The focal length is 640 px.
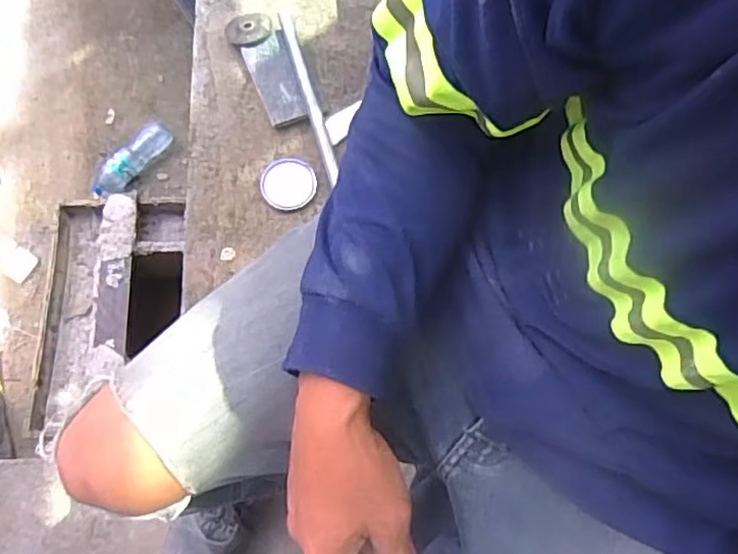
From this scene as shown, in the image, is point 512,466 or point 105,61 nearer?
point 512,466

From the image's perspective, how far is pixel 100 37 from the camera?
1918 millimetres

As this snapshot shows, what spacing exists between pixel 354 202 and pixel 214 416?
178 mm

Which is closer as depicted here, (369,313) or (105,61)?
(369,313)

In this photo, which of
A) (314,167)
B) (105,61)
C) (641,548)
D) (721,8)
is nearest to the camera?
(721,8)

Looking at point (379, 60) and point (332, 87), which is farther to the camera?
point (332, 87)

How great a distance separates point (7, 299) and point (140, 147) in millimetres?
550

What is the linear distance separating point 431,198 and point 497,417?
15.6 centimetres

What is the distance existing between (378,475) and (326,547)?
5.4 cm

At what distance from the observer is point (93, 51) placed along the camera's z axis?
190.5cm

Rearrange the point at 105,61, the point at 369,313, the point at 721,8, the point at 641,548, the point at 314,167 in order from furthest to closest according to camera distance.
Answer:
the point at 105,61 → the point at 314,167 → the point at 641,548 → the point at 369,313 → the point at 721,8

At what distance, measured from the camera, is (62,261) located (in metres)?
1.402

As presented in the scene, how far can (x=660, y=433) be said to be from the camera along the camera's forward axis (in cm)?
40.4

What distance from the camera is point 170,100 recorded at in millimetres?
1886

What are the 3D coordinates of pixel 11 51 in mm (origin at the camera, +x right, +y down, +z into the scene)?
(-1131, -714, 1958)

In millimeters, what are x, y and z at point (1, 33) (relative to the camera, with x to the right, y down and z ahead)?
(-1172, -778, 1970)

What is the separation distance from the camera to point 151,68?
1.897 meters

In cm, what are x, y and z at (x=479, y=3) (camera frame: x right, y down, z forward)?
(4.8, -11.9, 27.7)

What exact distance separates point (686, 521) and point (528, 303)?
0.172 m

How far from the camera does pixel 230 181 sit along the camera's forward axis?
3.477 ft

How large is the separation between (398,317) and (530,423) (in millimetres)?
119

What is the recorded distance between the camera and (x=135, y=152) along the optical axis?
1.774 m

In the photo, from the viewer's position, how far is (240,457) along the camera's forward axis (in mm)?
459
